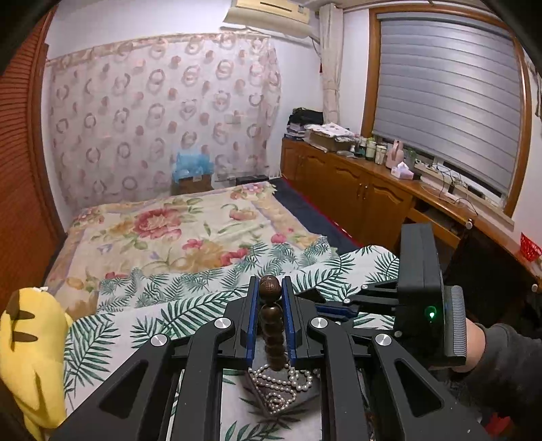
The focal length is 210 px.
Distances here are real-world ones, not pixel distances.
the spot at (421, 144) ↔ the spot at (415, 100) distance: 38.7 centimetres.
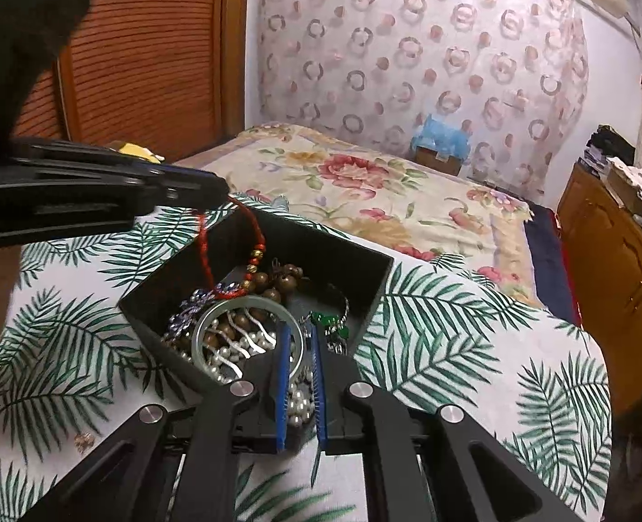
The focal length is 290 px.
the spot at (113, 326) ↔ the spot at (398, 386) distance: 22.3 centimetres.
